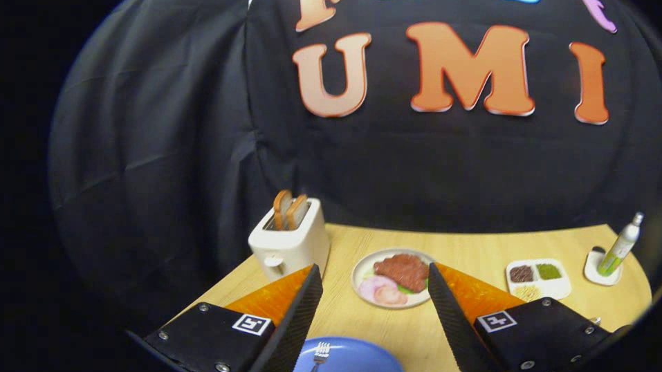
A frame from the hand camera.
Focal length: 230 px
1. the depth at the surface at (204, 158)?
0.765 m
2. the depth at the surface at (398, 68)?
0.546 m
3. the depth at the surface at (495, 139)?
0.491 m
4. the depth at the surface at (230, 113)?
0.808 m
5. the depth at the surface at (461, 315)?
0.073 m
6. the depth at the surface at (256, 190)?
0.944 m
